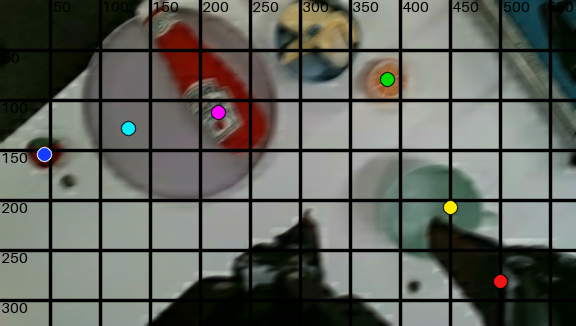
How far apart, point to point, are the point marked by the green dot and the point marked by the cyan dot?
roughly 35.7 cm
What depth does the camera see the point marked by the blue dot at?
roughly 55.4 cm
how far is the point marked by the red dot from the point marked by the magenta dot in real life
roughly 41.9 cm
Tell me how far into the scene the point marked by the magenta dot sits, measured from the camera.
roughly 50.5 cm
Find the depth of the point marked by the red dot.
roughly 12.6 cm
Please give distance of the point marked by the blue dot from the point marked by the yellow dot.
roughly 54.4 cm
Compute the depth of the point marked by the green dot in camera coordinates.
roughly 56.7 cm
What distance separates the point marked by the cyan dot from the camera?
roughly 57.0 cm
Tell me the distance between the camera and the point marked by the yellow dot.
roughly 56.5 cm
